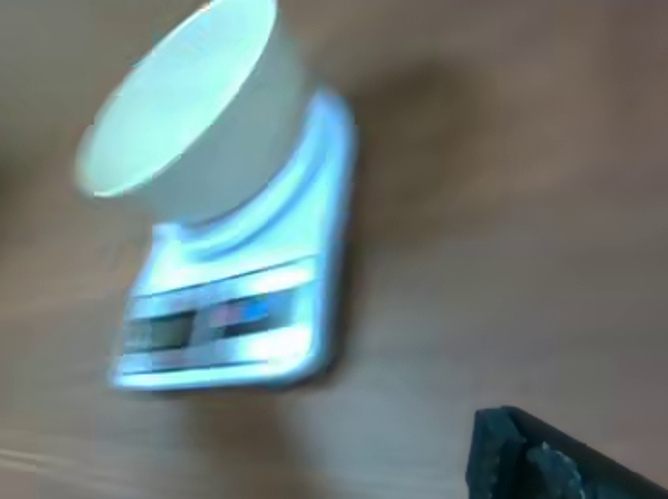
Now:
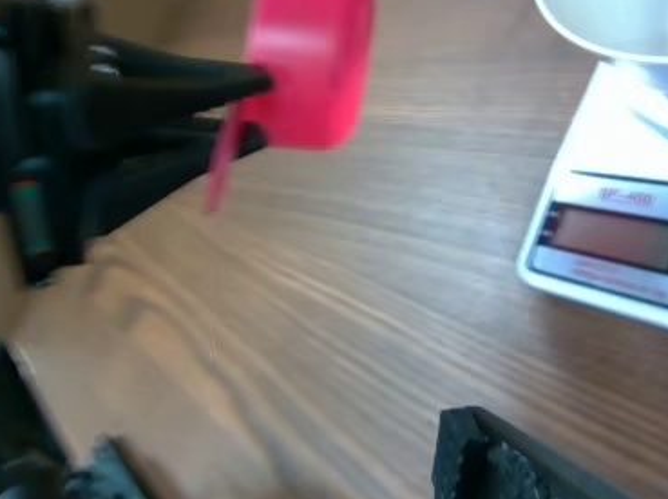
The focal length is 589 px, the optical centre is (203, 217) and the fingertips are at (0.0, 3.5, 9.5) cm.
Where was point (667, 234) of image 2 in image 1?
[189, 320]
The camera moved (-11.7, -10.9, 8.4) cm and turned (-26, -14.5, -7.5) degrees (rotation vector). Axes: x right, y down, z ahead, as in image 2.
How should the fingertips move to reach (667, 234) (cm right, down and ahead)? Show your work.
Match in image 1: (189, 320)
Lens distortion: small
Without the rotation = (189, 320) rotated by (26, 14.5, 7.5) degrees = (349, 53)
Disparity in x = 349 - 667 = -318 px
Pixels from centre = 349 - 203 = 146 px
Depth = (focal length * move right - pixels from centre * move ahead) / disparity = (589 * (-11.7) - 146 * 8.4) / (-318) = (-6891.3 - 1226.4) / (-318) = -8117.7 / (-318) = 25.5 cm
Right of the camera ≈ 20.3 cm
Down from the camera ≈ 0.7 cm
From the fingertips = (right, down, depth) - fingertips = (20.3, 0.7, 25.5) - (0.0, 3.5, 9.5) = (20.3, -2.8, 16.0) cm
Would the fingertips close on that exact spot? no
